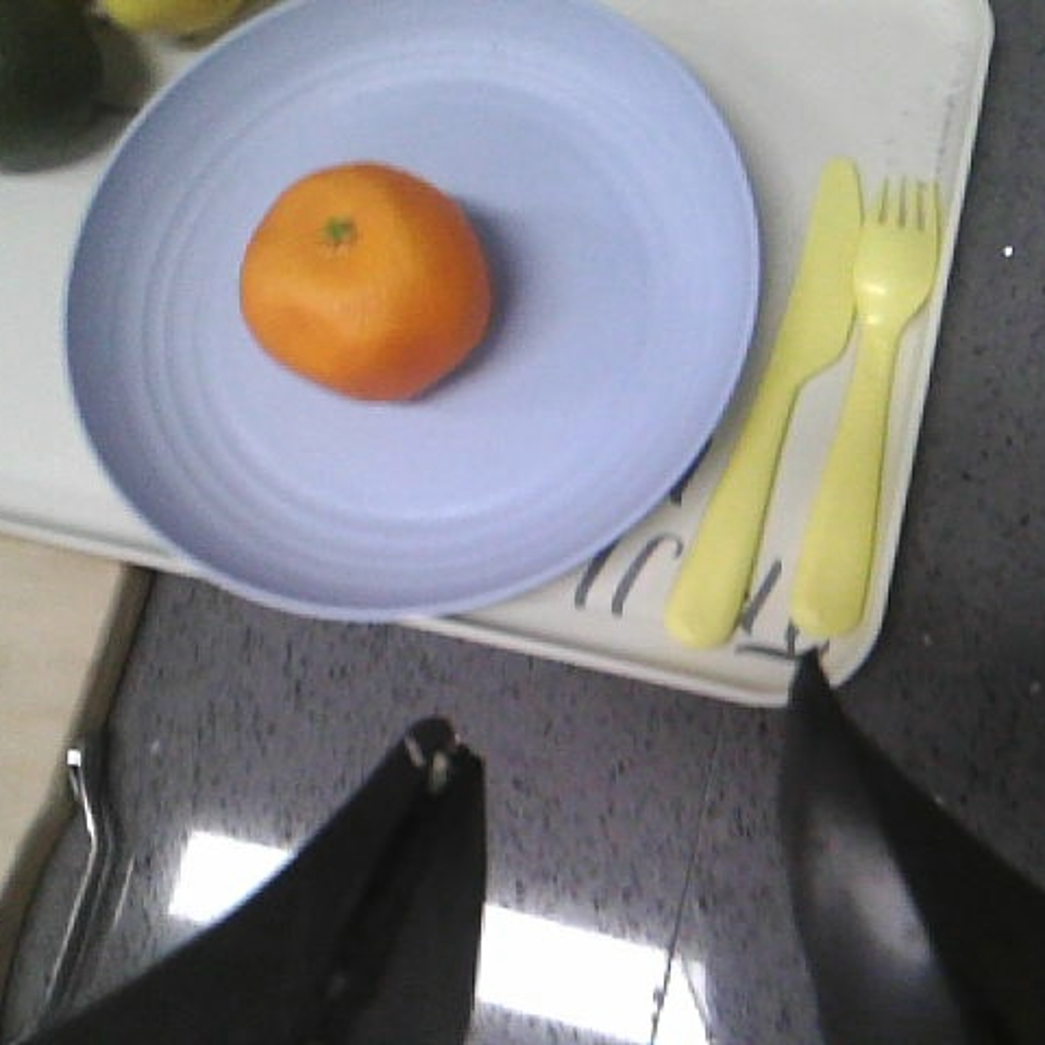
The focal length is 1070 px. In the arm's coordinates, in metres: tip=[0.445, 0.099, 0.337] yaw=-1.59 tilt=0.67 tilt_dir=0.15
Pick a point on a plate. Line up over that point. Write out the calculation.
Plate: pixel (591, 157)
Where the gripper would land: (726, 811)
Offset right in the image ~ -0.035 m
Offset up in the image ~ 0.217 m
Image right, in the arm's axes = (cos(yaw), sin(yaw)) = (cos(-1.59), sin(-1.59)) = (-0.019, -1.000)
Image up, in the arm's axes = (-sin(yaw), cos(yaw)) = (1.000, -0.019)
Move = offset right * image right + offset up * image up = -0.035 * (-0.019, -1.000) + 0.217 * (1.000, -0.019) = (0.218, 0.031) m
Goal = tip + move = (0.445, 0.099) + (0.218, 0.031) = (0.663, 0.130) m
Length of the move = sqrt(0.218**2 + 0.031**2) = 0.220 m
Lined up already (within 0.02 m)? 0.220 >= 0.02, so no
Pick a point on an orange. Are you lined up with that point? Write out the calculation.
Orange: pixel (362, 271)
Where the gripper would land: (726, 811)
Offset right in the image ~ -0.090 m
Offset up in the image ~ 0.145 m
Image right, in the arm's axes = (cos(yaw), sin(yaw)) = (cos(-1.59), sin(-1.59)) = (-0.019, -1.000)
Image up, in the arm's axes = (-sin(yaw), cos(yaw)) = (1.000, -0.019)
Move = offset right * image right + offset up * image up = -0.090 * (-0.019, -1.000) + 0.145 * (1.000, -0.019) = (0.147, 0.087) m
Goal = tip + move = (0.445, 0.099) + (0.147, 0.087) = (0.592, 0.186) m
Length of the move = sqrt(0.147**2 + 0.087**2) = 0.171 m
Lined up (within 0.02 m)? 0.171 >= 0.02, so no
